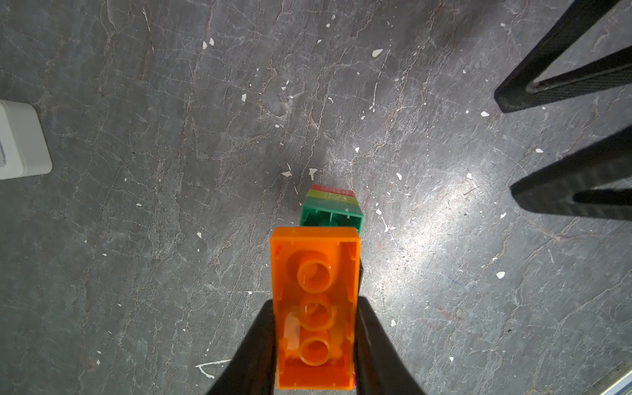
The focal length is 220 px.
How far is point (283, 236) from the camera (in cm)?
7.9
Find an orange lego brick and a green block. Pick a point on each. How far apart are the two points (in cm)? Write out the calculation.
Orange lego brick: pixel (314, 254), depth ~ 8.0 cm
Green block: pixel (323, 213), depth ~ 11.4 cm
Offset across the image ~ 1.1 cm
Depth offset = 11.4 - 8.0 = 3.4 cm
Straight-line distance = sqrt(offset across the image**2 + depth offset**2) = sqrt(1.1**2 + 3.4**2) = 3.6 cm
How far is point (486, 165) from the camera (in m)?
0.197
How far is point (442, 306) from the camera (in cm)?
22.2
